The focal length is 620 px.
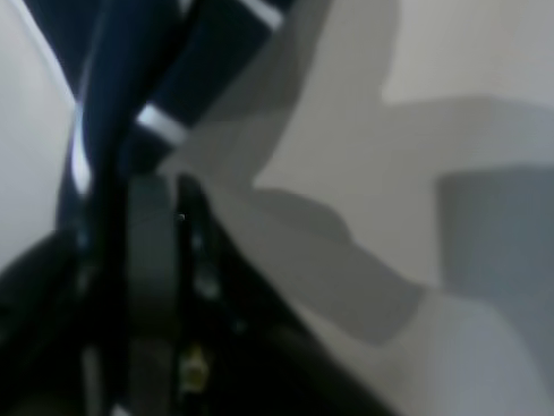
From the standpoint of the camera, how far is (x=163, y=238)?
0.318ft

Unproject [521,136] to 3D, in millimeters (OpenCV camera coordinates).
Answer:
(44, -13, 129)

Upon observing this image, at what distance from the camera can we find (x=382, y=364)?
16.1cm

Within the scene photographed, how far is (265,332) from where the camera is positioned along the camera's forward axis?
0.080m

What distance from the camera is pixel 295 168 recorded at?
153 millimetres

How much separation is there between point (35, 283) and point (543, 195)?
0.097 m

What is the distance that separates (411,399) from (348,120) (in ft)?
0.234

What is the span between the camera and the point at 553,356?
14.2 centimetres

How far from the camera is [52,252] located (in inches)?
3.62

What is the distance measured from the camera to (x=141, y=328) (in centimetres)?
9.2

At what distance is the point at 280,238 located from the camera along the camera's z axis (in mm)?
160

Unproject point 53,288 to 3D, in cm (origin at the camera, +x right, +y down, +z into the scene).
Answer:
(-3.2, 1.2, 8.4)

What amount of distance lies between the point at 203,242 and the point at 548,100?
7.0 cm

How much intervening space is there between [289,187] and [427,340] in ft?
0.158

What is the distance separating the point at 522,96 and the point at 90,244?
0.084 m

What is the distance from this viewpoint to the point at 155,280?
0.092 metres

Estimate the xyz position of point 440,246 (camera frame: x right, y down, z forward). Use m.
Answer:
(0.034, 0.009, 0.144)
